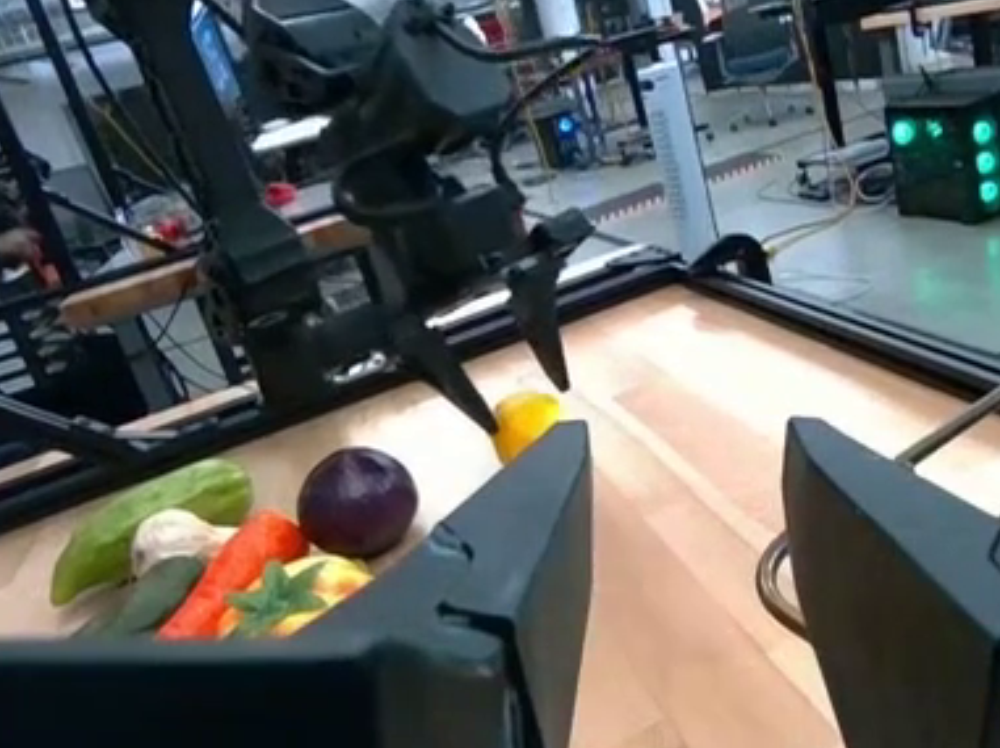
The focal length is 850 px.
Operator: Where the orange carrot seen at (266,541) currently is, that's where the yellow lemon seen at (539,402) should go; what's the move in the camera's left/right, up/down and forward/back directions?
Robot: left 151mm, down 74mm, back 45mm
Operator: Which direction should the gripper move sideways to give the dark purple round fruit seen at (358,499) a wide berth?
Robot: right
Operator: Looking at this image, if the gripper moves 100mm forward, will the fingertips travel beyond the dark purple round fruit seen at (358,499)? Answer yes or no.
Robot: no
